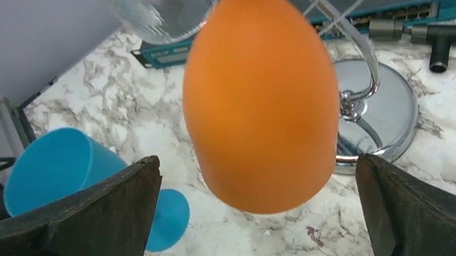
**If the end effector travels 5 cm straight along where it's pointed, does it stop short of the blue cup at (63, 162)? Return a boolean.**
True

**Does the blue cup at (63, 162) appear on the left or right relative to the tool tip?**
Left

